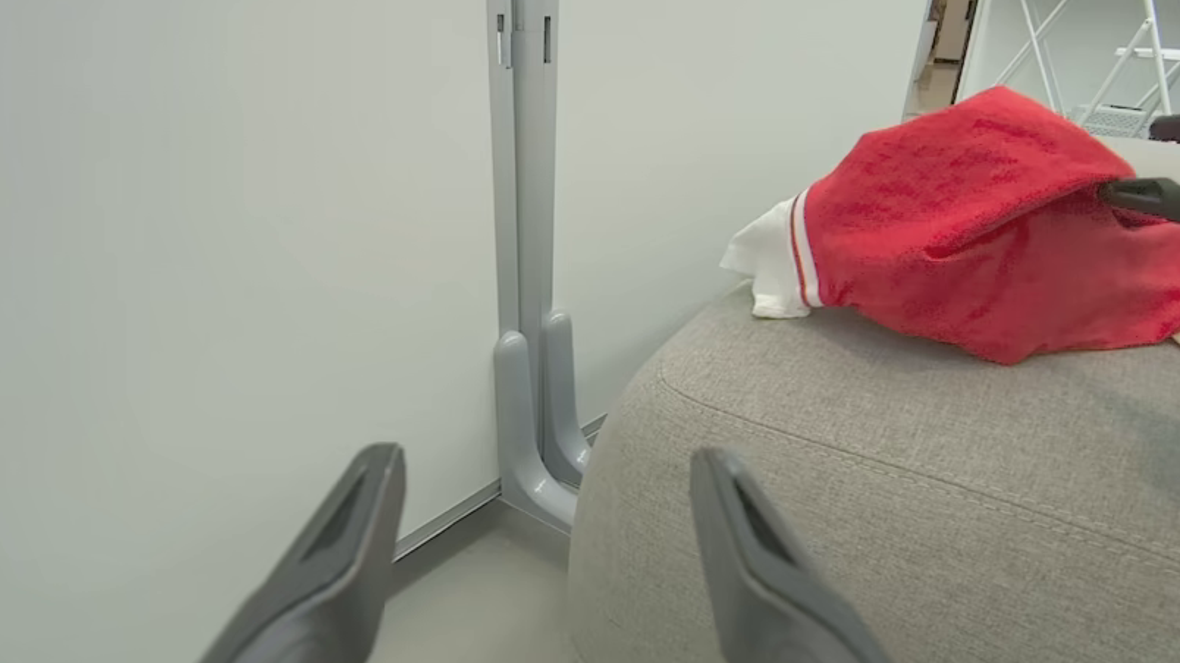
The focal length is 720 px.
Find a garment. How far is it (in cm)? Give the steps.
Pixel: (953, 235)
Edge pixels: (984, 356), (1034, 103)
Apparent span = √((1034 - 984)² + (356 - 103)²) = 258 px
Real span ≈ 11.3 cm
Depth = focal length · real span / apparent span = 720 · 11.3 / 258 = 31.5 cm
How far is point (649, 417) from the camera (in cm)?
40.1
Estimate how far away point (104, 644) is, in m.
0.473
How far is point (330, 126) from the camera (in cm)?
47.4
